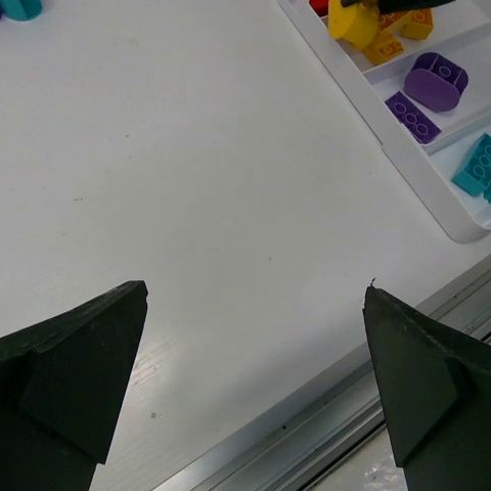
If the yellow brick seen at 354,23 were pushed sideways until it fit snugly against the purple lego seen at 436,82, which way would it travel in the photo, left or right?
right
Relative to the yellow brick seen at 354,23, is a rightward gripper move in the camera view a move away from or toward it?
toward
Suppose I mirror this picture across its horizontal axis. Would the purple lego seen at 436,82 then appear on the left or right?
right
